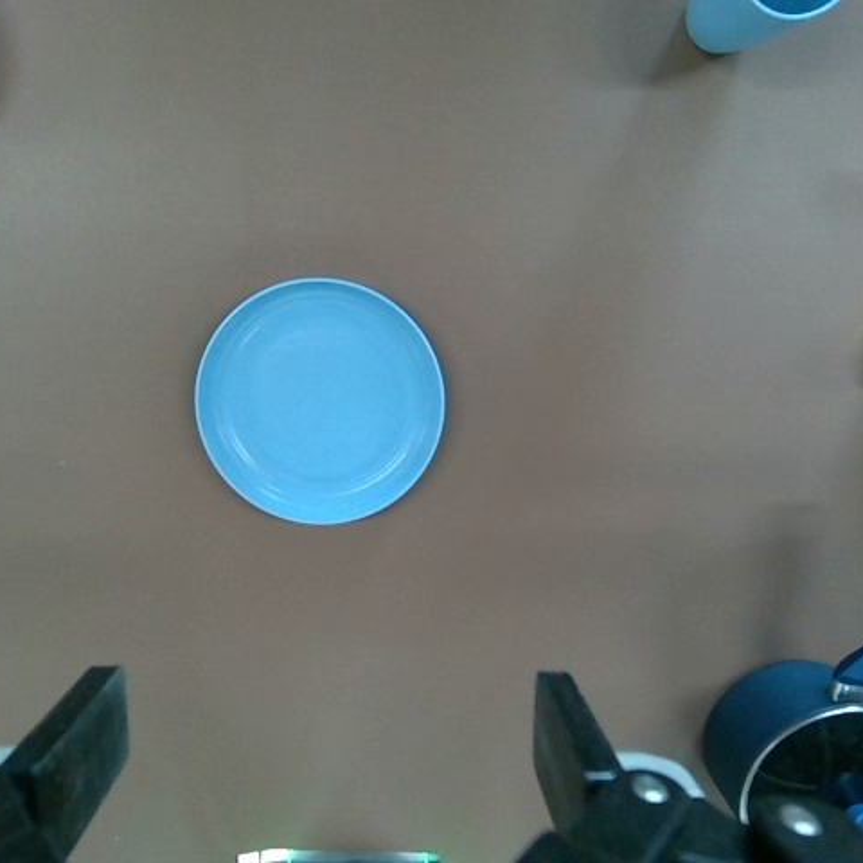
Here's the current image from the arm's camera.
> Gripper needs to go left or right to reach the blue plate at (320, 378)?
A. left
B. right
A.
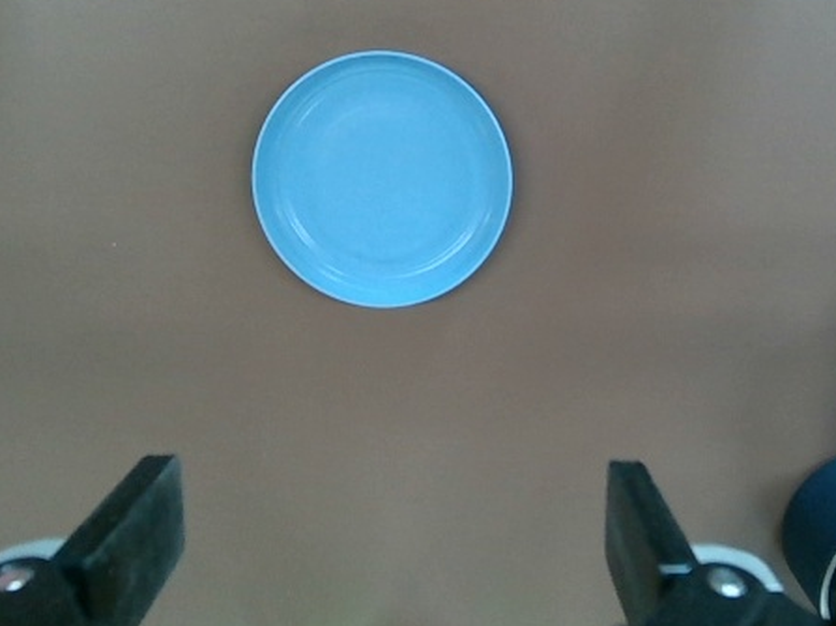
> Gripper needs to go left or right to reach the blue plate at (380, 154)?
A. right
B. left
B.
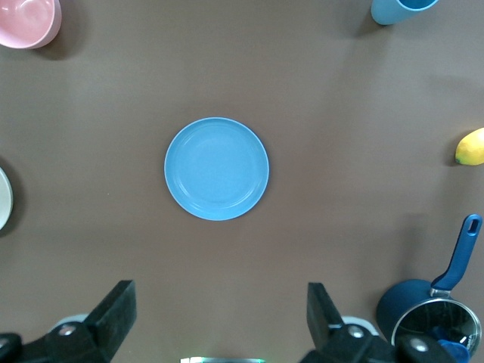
> Gripper needs to go left or right to reach the blue plate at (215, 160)?
A. right
B. left
B.
